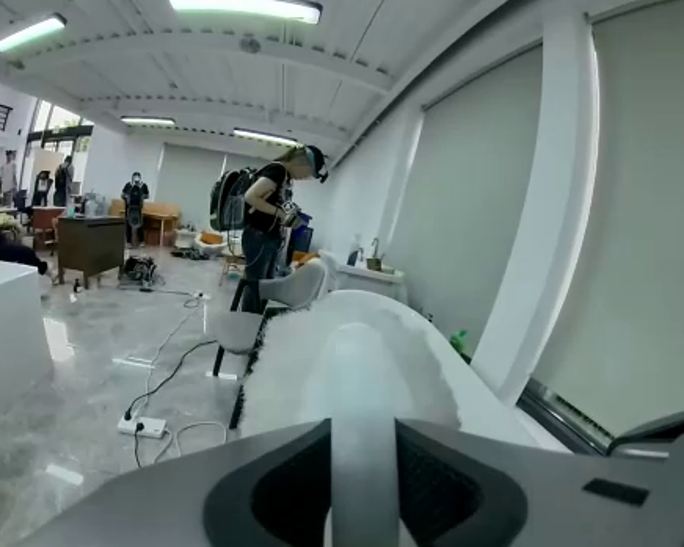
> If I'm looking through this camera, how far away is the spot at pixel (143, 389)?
3.1 ft
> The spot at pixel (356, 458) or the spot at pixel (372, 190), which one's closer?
the spot at pixel (356, 458)
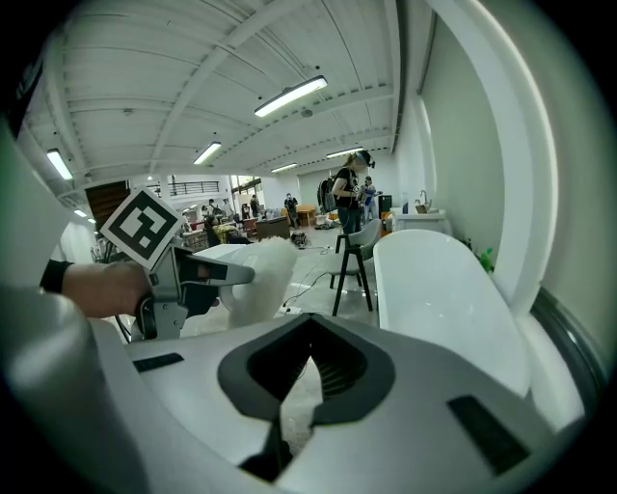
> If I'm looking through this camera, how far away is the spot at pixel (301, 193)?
17.0 ft
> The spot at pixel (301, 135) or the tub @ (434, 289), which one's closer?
the tub @ (434, 289)
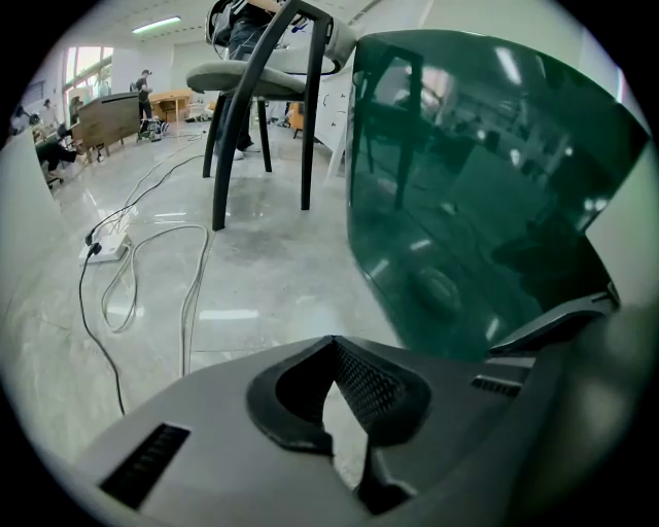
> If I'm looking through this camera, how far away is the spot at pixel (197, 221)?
1.3 ft
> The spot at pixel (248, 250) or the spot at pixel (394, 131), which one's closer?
the spot at pixel (394, 131)
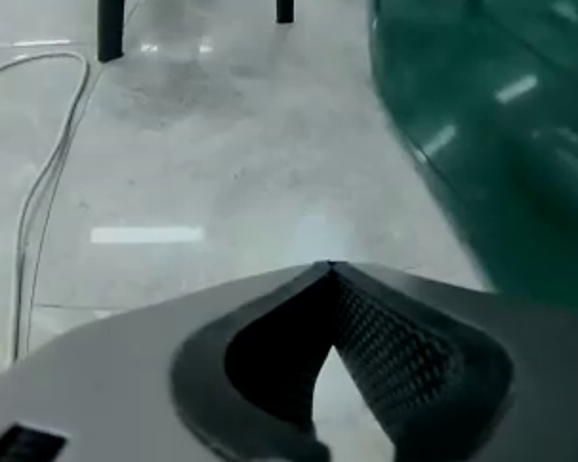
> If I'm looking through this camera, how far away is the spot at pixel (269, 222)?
1.0 ft
